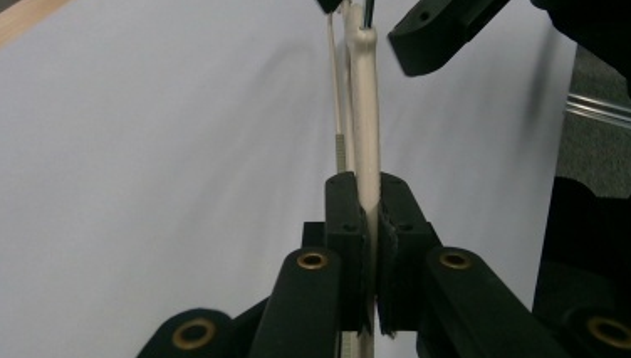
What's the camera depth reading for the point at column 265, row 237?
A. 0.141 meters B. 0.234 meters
B. 0.234 meters
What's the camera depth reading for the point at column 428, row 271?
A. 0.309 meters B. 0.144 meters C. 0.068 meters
C. 0.068 meters
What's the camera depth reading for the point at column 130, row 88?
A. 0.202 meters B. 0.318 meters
B. 0.318 meters
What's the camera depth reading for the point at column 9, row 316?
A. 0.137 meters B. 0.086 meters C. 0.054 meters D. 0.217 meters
D. 0.217 meters
